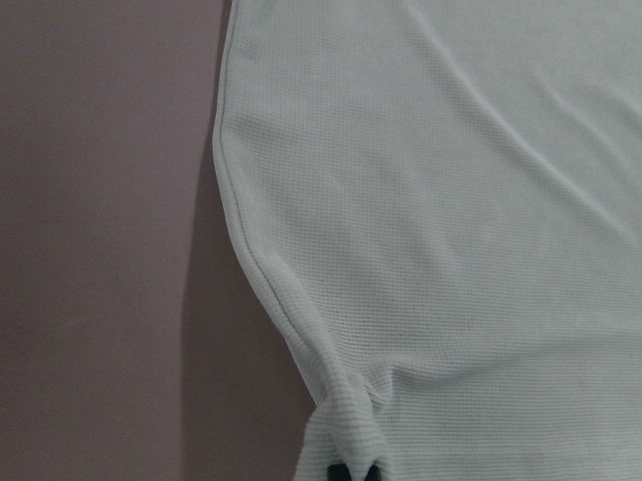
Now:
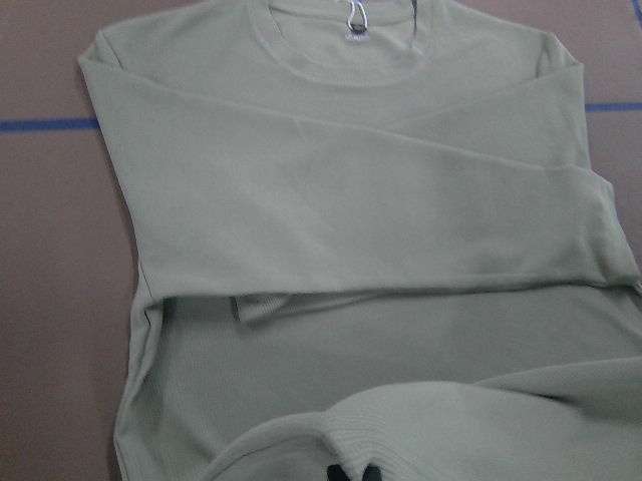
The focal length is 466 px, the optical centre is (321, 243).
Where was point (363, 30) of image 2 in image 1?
out of view
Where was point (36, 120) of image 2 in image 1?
out of view
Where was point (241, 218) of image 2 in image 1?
out of view
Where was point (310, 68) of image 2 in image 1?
out of view
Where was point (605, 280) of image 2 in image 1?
out of view
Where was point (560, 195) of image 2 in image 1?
out of view
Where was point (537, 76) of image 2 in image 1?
out of view
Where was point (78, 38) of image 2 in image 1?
out of view
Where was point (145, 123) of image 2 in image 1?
out of view
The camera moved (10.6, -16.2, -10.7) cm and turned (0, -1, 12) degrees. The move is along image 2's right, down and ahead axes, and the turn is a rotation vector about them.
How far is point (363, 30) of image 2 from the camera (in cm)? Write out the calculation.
In image 1: out of view, so can't triangulate
Estimated depth: about 48.3 cm
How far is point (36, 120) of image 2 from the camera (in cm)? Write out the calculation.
In image 1: out of view, so can't triangulate
Estimated depth: about 38.1 cm
